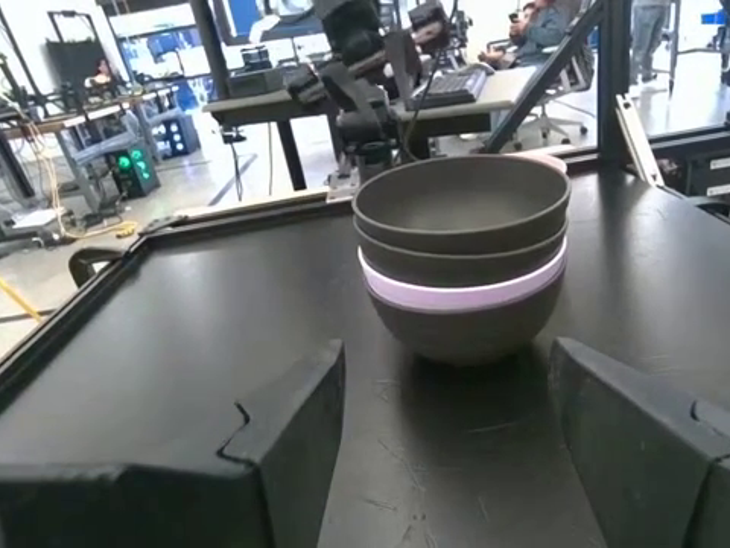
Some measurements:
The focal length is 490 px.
| depth order the spot at pixel column 17, row 134 vs the spot at pixel column 250, row 101 - farther | the spot at pixel column 17, row 134 |
| depth difference (the spot at pixel column 707, row 192 farther than the spot at pixel column 581, row 366) | 0.65 meters |
| the spot at pixel column 536, row 320 to the spot at pixel column 671, row 139 straight line | 0.62 meters |
